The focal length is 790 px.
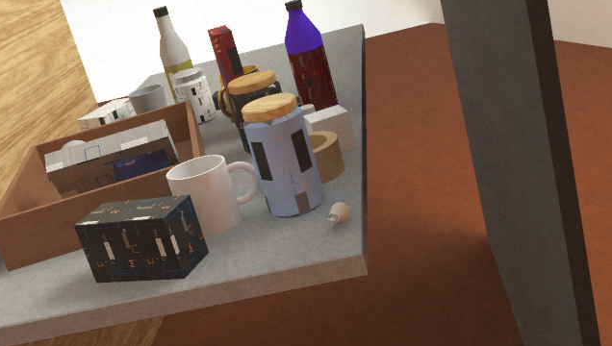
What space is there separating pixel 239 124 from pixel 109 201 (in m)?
0.283

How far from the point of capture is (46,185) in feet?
4.741

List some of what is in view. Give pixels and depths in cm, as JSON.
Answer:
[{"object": "jar", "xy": [283, 155], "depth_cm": 99.3}, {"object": "box", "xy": [142, 239], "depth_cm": 93.9}]

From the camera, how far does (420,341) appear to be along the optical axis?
1.984 m

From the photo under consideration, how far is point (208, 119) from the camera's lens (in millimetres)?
1593

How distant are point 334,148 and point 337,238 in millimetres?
215

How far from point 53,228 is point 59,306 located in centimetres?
17.4

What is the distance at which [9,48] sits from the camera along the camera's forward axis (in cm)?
187.5

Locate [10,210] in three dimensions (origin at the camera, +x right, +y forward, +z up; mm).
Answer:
(-435, 1178, -54)

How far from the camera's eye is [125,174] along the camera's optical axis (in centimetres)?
121.3

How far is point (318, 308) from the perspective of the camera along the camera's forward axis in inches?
89.21

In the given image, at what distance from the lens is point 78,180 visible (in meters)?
1.235

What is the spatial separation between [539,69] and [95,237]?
0.549 meters

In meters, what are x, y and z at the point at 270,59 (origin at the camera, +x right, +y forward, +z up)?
(-0.090, 2.038, 0.293)

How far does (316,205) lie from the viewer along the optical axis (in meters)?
1.028
